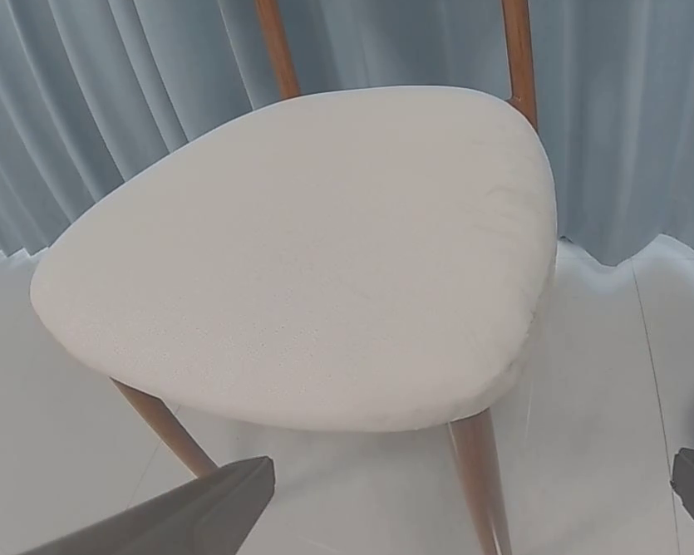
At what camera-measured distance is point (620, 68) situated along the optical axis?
1.513ft

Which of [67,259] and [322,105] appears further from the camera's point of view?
[322,105]

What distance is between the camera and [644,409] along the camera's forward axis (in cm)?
51.0

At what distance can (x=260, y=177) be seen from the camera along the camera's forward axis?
333mm

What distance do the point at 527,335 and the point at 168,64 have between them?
2.379 ft

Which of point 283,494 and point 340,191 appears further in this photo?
point 283,494

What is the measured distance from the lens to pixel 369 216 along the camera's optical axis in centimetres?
25.2

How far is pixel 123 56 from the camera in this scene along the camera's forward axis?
0.734 metres

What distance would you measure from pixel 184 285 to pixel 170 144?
2.062ft

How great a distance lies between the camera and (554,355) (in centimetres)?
62.7

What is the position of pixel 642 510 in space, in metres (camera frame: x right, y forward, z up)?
(0.353, 0.421, -0.308)

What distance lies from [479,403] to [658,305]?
25.88 inches

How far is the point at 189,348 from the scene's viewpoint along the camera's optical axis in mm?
221

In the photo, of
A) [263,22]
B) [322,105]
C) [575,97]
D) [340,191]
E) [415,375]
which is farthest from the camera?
[575,97]

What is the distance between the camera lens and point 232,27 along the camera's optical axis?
56.7 cm

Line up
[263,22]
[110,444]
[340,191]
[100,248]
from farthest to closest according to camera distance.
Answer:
1. [110,444]
2. [263,22]
3. [100,248]
4. [340,191]

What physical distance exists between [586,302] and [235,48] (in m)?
0.703

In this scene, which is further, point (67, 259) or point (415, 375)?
point (67, 259)

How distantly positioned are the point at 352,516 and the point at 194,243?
447 mm

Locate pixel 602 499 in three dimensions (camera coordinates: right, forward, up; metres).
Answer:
(0.310, 0.452, -0.296)

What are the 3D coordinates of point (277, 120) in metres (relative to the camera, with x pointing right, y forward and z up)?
(-0.075, 0.427, 0.156)

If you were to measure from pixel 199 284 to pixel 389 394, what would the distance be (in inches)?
5.45

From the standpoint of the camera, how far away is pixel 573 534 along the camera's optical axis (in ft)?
1.439
